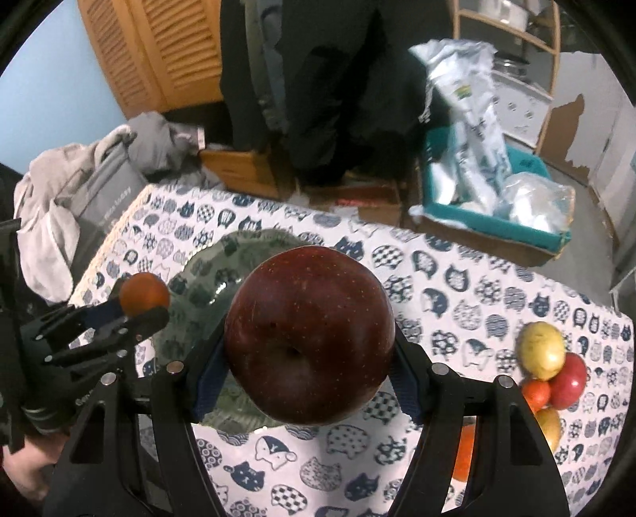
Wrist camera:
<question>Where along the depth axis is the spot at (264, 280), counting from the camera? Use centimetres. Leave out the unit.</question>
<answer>8.6</answer>
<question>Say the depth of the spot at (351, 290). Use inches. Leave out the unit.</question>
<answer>3.2</answer>
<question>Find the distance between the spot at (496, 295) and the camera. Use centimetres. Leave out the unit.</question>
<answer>24.7</answer>
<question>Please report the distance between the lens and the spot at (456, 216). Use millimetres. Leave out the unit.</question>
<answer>367</answer>
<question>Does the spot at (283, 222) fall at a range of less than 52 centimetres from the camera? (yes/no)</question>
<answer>yes</answer>
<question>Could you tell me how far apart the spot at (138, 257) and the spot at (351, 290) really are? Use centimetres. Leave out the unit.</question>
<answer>45.8</answer>
